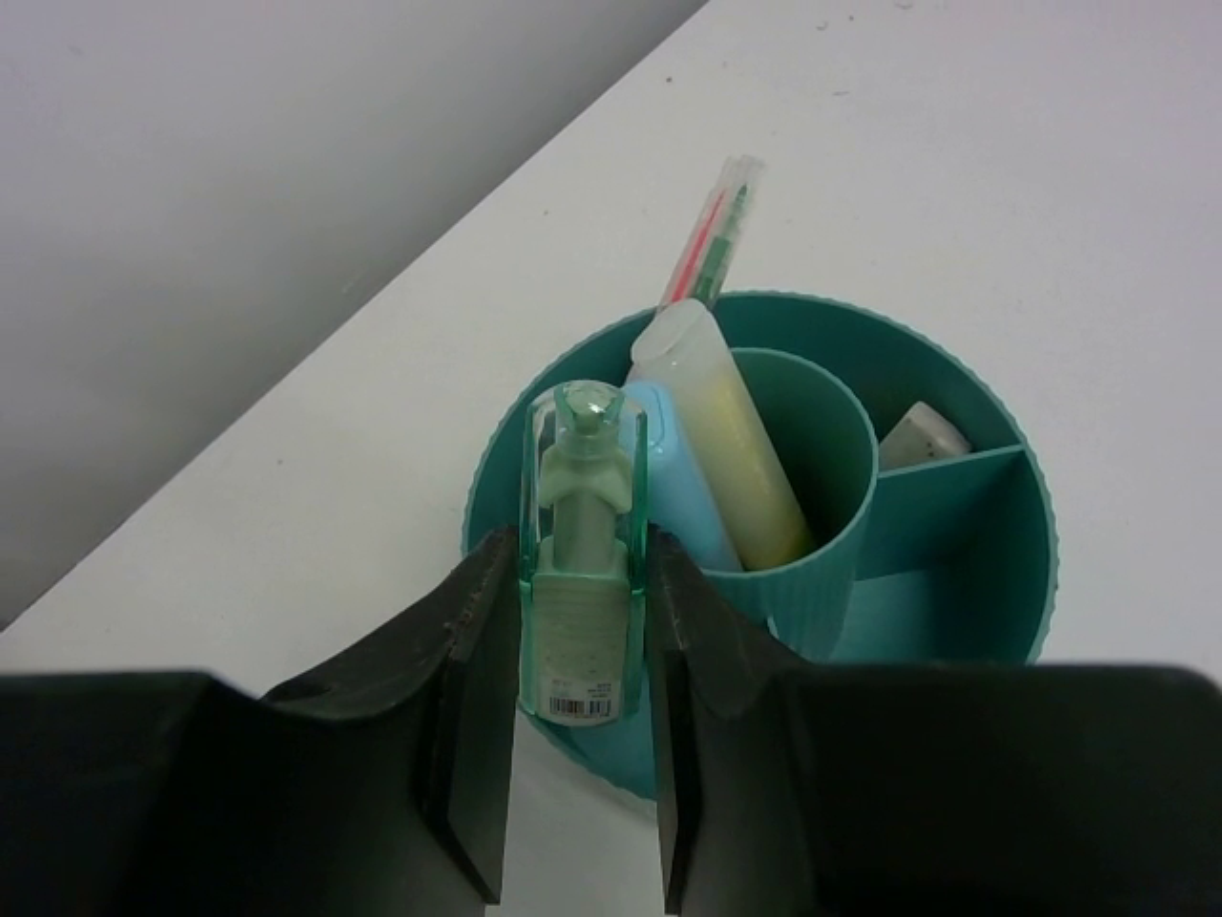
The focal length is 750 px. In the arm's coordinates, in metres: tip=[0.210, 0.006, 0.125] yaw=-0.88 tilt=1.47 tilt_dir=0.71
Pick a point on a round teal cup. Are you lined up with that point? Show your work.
Round teal cup: pixel (930, 568)
Where the gripper would land if it went straight down: (584, 552)
Error right in the image ≈ 0.097 m
Error up in the image ≈ 0.036 m, ignoring height (the point only appears below the landing spot because of the viewpoint)
Image right, in the arm's axes = (cos(yaw), sin(yaw)) = (cos(-0.88), sin(-0.88)) = (0.637, -0.771)
Image up, in the arm's axes = (-sin(yaw), cos(yaw)) = (0.771, 0.637)
Move = error right × image right + error up × image up = 0.097 × (0.637, -0.771) + 0.036 × (0.771, 0.637) = (0.090, -0.052) m
New position = tip + move = (0.210, 0.006) + (0.090, -0.052) = (0.300, -0.046) m
Length of the move = √(0.090² + (-0.052)²) = 0.104 m
Lined up (within 0.02 m)? 0.104 ≥ 0.02, so no
